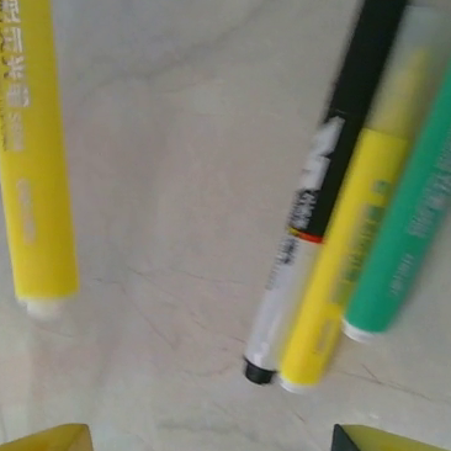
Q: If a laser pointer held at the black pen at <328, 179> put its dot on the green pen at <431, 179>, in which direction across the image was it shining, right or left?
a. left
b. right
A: b
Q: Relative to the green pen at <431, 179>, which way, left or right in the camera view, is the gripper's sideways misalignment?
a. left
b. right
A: a
